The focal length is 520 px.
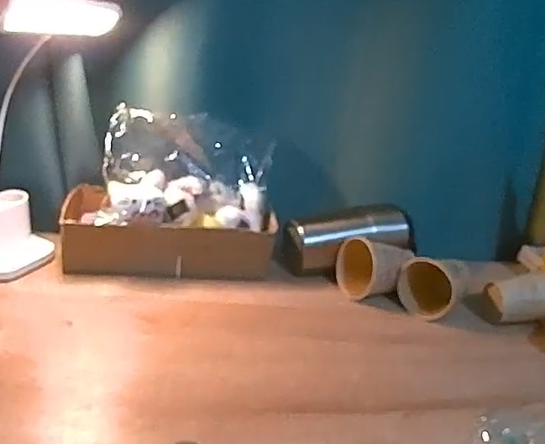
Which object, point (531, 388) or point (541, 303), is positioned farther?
point (541, 303)

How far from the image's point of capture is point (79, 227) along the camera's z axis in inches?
21.68

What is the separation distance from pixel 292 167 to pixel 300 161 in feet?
0.045

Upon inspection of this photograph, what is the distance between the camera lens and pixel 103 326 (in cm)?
48.6

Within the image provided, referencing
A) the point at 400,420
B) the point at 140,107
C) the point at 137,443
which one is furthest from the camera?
the point at 140,107

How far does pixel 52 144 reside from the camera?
0.608m

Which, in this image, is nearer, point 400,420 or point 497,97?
point 400,420

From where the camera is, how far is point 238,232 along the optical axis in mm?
588

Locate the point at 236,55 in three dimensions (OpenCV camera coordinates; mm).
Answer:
(-51, -207, 621)

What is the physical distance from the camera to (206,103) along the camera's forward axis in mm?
640

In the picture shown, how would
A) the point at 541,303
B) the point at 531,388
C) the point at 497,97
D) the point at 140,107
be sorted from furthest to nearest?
the point at 497,97
the point at 140,107
the point at 541,303
the point at 531,388

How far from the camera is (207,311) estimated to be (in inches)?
21.09

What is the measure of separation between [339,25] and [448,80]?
6.74 inches

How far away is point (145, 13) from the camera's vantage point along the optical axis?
1.885 ft

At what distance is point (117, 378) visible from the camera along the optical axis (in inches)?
16.37

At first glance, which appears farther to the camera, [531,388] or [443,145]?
[443,145]

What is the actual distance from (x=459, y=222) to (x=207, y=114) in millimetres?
404

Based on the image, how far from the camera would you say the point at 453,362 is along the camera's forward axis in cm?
49.2

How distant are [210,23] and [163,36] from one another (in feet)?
0.190

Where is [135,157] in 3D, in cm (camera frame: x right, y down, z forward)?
(-16.3, -7.9, 59.4)

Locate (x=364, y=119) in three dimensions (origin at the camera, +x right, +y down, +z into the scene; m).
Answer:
(0.119, -0.140, 0.683)

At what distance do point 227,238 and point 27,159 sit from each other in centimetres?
28.7

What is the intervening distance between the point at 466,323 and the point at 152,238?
381 mm
